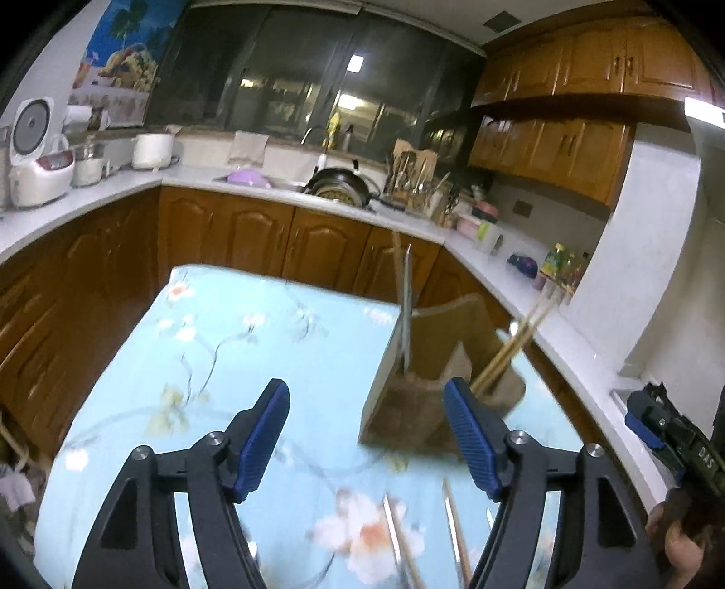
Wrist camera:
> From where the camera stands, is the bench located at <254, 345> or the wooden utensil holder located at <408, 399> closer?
The wooden utensil holder
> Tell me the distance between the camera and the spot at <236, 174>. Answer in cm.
Around 116.0 cm
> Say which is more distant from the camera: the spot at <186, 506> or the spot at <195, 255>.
The spot at <195, 255>
